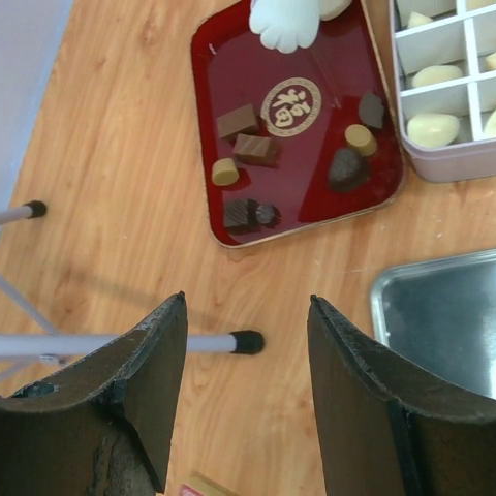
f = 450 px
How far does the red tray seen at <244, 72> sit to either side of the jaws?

0.6 centimetres to the left

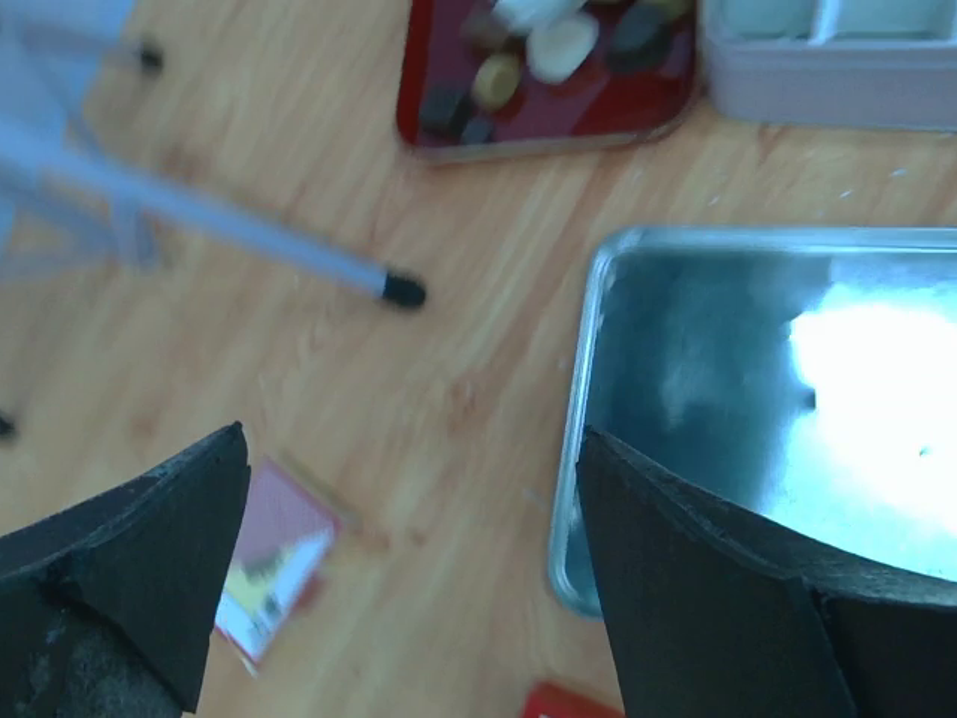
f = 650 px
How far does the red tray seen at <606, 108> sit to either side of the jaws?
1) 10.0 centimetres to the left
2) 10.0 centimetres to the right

2

